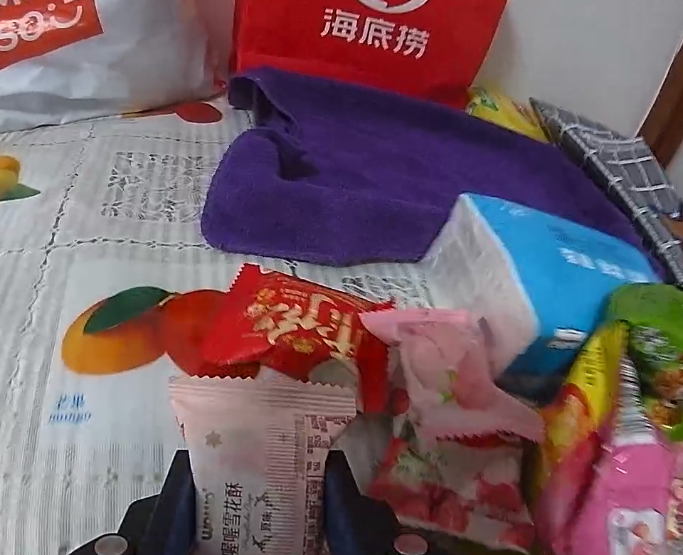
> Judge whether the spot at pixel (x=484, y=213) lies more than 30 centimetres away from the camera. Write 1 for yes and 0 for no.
0
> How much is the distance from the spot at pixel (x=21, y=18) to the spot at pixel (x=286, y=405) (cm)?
about 32.2 centimetres
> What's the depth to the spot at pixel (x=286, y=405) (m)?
about 0.109 metres
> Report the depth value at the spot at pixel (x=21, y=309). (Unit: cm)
about 15.4 centimetres
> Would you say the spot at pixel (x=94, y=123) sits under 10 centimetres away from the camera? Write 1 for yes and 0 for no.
0
